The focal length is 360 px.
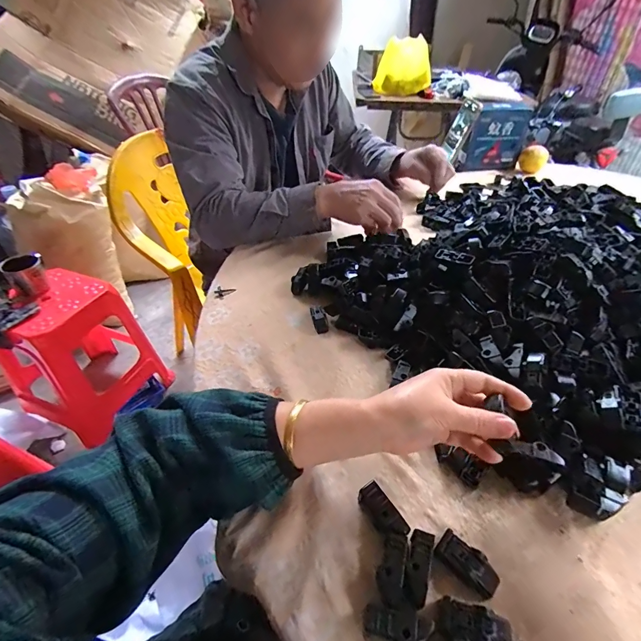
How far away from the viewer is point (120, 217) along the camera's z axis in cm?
110.2

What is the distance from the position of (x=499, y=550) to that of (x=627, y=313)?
300mm

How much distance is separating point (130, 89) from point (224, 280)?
1889 mm

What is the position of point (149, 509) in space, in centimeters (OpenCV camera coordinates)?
(-12.9, 14.3, 27.4)

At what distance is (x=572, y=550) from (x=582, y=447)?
0.293 ft

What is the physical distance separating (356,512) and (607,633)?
0.646 ft

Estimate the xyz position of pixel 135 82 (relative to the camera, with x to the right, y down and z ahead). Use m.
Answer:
(-0.925, -1.190, 1.817)

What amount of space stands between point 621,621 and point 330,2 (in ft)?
2.863

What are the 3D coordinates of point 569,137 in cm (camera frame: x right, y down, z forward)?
(146.0, -107.7, 213.7)

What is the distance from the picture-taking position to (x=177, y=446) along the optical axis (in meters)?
0.292

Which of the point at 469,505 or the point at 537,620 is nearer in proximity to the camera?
the point at 537,620

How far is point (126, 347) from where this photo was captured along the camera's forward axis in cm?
165.9

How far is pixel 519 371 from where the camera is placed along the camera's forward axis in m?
0.376

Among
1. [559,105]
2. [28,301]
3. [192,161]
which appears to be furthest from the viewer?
[559,105]

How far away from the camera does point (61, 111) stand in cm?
185.1

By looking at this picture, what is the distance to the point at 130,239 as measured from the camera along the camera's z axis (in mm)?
1072

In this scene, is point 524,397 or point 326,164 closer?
point 524,397

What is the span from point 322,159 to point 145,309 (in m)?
1.384

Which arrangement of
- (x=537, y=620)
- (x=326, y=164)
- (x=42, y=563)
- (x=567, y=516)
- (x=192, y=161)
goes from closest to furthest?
(x=42, y=563) < (x=537, y=620) < (x=567, y=516) < (x=192, y=161) < (x=326, y=164)

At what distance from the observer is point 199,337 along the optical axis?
19.39 inches

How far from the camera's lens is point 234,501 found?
12.09 inches

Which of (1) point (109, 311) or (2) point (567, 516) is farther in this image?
(1) point (109, 311)

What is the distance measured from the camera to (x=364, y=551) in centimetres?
30.8
